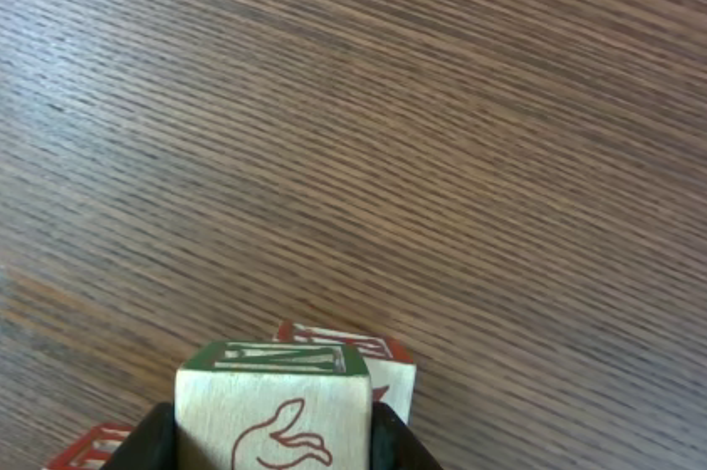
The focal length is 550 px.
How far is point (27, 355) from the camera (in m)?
0.15
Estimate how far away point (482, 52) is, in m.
0.14
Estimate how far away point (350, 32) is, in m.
0.14
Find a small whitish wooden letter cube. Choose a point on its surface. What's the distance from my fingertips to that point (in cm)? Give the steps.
Where the fingertips would meet: pixel (272, 430), depth ≈ 9.5 cm
Small whitish wooden letter cube: pixel (272, 398), depth ≈ 8.4 cm
Ahead = object depth - fingertip depth = 8.4 - 9.5 = -1.1 cm
Right of the fingertips ≈ 0.0 cm
Down from the fingertips ≈ -0.9 cm
Distance = √(ahead² + right² + down²) = √((-1.1)² + 0.0² + (-0.9)²) = 1.4 cm
